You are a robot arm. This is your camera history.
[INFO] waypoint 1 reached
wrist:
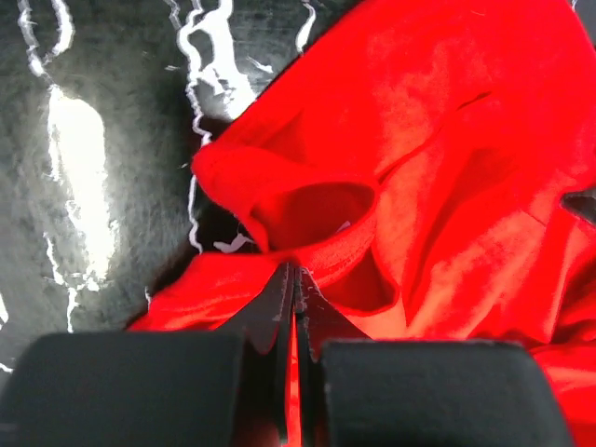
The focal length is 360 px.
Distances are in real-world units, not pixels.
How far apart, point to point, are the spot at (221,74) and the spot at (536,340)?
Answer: roughly 270 mm
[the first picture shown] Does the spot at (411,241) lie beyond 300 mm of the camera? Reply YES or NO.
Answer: NO
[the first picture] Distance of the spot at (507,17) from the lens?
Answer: roughly 167 mm
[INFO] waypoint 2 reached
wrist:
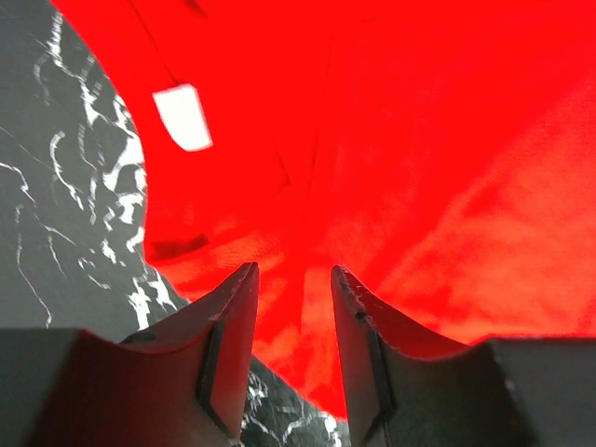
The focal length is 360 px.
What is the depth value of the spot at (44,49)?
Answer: roughly 157 mm
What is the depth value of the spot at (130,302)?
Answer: roughly 222 mm
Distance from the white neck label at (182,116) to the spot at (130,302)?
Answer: roughly 125 mm
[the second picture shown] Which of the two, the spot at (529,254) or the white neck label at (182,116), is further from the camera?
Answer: the spot at (529,254)
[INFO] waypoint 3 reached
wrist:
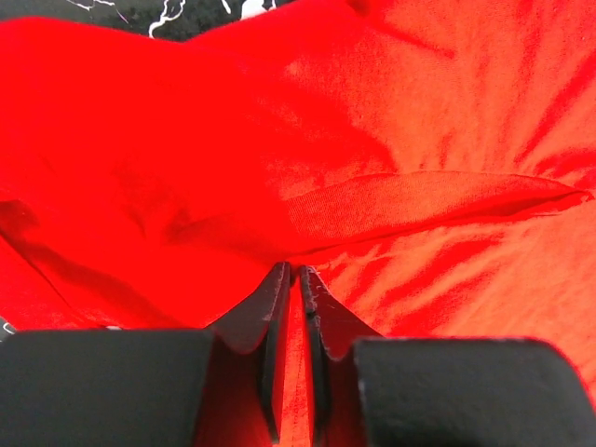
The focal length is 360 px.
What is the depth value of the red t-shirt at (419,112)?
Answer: roughly 145 mm
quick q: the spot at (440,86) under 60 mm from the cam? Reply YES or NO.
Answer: NO
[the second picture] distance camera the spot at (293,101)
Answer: roughly 162 mm
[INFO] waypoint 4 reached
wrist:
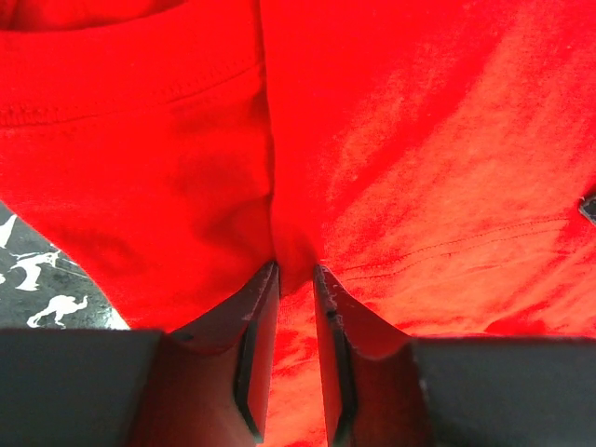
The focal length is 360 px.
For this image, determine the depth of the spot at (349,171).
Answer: roughly 131 mm
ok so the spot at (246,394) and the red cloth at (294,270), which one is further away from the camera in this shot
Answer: the red cloth at (294,270)
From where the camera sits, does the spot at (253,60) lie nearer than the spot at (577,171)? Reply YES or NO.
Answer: YES
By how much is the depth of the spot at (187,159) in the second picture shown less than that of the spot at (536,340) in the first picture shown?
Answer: 83 mm
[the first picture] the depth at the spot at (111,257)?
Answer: roughly 163 mm
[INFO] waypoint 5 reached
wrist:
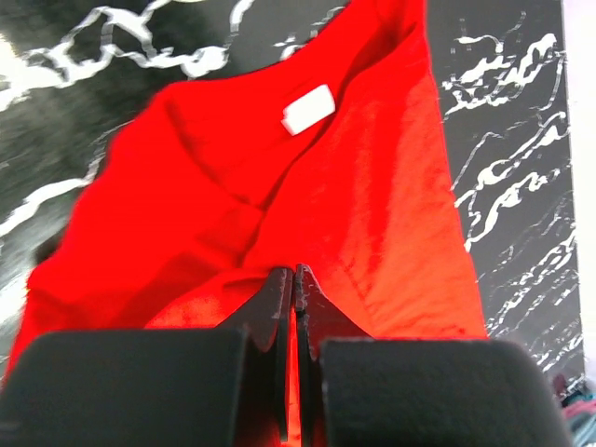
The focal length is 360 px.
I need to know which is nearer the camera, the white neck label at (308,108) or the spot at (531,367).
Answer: the spot at (531,367)
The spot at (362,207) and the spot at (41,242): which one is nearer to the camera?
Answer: the spot at (41,242)
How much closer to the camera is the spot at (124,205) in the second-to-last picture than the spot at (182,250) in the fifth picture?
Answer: 82 mm
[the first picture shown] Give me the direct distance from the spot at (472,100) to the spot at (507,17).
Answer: roughly 38 mm
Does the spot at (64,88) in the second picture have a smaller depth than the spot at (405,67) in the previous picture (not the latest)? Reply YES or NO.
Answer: NO
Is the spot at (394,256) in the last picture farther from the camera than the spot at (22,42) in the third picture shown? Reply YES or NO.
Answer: YES
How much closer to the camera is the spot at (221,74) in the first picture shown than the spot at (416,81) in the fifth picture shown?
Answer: 75 mm
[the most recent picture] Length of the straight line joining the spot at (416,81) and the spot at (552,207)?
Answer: roughly 240 mm
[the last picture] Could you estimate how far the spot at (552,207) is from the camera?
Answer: roughly 359 mm
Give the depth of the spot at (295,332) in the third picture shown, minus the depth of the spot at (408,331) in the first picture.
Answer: -131 mm
